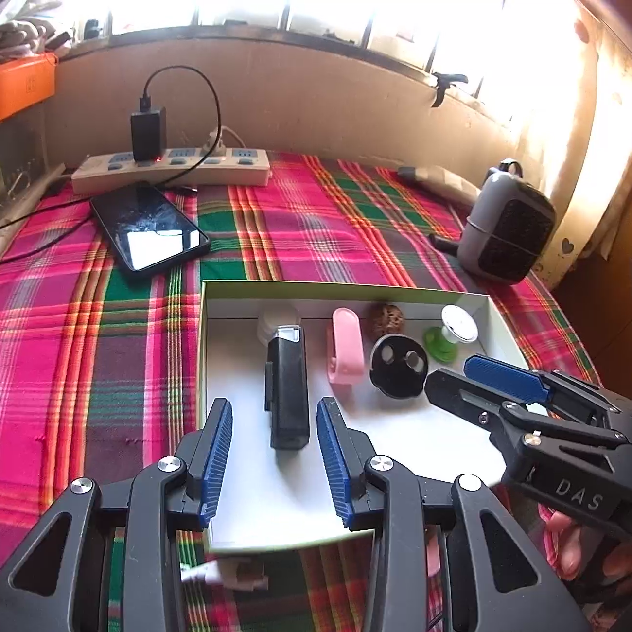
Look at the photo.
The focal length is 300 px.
Which of the grey heater and the pink clip is at the front, depth-wise?

The pink clip is nearer the lens.

Which is closer to where the photo was taken from, the phone or the walnut?

The walnut, by the look of it.

Between the pink clip at (345, 349) and the walnut at (388, 316), what's the distance, in centimeters?

Approximately 4.6 cm.

Judging from the image, how far is the phone at (149, 232) from the grey heater at (505, 228), in centimeters?

The distance is about 35.6 cm.

